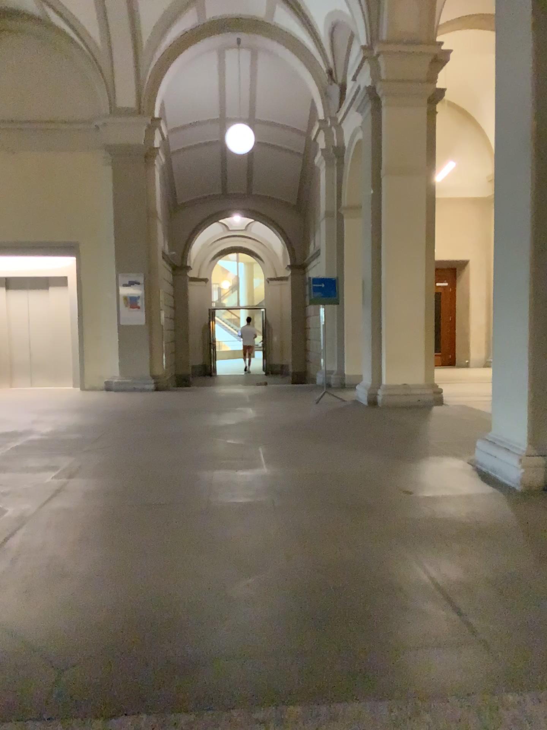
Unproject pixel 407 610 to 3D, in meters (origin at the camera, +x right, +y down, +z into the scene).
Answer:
(0.50, 0.94, 2.29)

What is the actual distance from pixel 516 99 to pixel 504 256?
1025mm

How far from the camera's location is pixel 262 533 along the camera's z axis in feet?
10.4

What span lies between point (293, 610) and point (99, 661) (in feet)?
2.37

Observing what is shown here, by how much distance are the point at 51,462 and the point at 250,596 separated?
287 centimetres

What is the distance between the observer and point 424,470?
4.43 m

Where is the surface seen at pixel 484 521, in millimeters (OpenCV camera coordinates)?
(1145, 867, 3297)

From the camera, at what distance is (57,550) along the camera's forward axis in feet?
9.74

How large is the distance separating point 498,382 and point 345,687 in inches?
120

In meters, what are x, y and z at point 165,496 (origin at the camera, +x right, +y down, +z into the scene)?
(-0.70, 0.85, 3.86)

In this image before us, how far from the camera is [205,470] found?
14.8 feet

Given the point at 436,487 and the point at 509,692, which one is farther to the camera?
the point at 436,487

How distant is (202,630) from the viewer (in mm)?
2174

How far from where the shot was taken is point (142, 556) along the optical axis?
288 centimetres

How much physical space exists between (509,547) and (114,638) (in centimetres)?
188

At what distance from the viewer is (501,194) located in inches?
165

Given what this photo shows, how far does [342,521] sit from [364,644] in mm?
1275

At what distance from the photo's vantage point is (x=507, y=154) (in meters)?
4.12

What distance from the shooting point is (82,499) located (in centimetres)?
381
